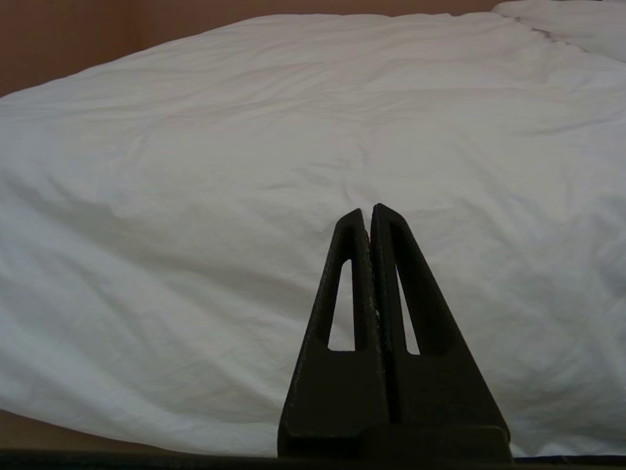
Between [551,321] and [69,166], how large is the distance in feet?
1.865

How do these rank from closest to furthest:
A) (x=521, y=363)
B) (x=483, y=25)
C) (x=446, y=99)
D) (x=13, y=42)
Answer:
(x=521, y=363) → (x=446, y=99) → (x=483, y=25) → (x=13, y=42)

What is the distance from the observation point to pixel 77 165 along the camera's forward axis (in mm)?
526

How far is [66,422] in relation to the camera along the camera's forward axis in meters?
0.494

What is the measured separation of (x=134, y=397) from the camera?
0.500m

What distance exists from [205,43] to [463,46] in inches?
28.00

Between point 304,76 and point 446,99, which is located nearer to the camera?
point 446,99

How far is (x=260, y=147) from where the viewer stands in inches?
20.36

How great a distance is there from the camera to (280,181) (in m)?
0.485

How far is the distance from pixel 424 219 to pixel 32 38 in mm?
2039

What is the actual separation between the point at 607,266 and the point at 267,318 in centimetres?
35.9

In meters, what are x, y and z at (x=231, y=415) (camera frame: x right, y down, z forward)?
(-0.093, 0.209, 0.493)

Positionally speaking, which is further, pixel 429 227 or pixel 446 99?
pixel 446 99

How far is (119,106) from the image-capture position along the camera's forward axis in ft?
2.257

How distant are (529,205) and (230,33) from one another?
1.277 metres

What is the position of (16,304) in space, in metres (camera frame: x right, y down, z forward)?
(-0.341, 0.080, 0.504)

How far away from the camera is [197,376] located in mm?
489

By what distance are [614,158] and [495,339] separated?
242 mm

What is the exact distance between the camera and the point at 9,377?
48.4 centimetres

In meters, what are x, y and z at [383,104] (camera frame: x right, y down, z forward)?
(0.101, -0.183, 0.593)

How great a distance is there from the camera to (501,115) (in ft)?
1.755

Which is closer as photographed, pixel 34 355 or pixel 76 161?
pixel 34 355

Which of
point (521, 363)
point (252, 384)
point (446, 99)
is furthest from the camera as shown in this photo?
point (446, 99)
